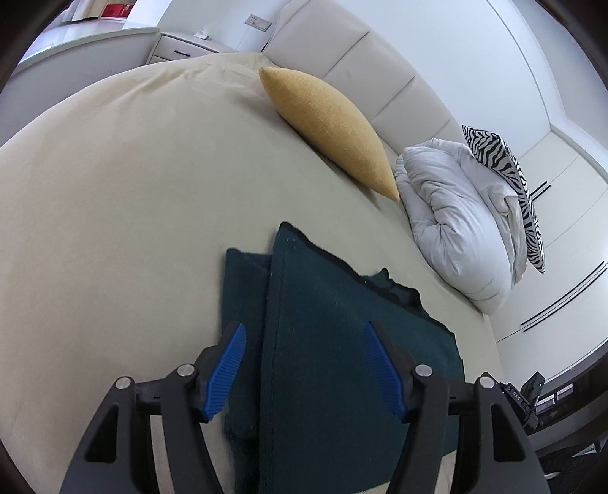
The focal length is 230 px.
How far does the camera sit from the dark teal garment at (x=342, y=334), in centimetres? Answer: about 21.1 cm
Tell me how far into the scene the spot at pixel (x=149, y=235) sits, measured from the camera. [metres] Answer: about 0.140 m
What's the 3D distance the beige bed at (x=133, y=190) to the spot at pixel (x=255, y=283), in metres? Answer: about 0.129 m
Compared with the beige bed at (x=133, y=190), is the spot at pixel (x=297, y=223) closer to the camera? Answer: no
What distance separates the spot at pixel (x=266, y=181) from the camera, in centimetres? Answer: about 26.9 cm
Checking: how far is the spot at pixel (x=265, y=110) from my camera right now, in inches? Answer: about 16.1 in
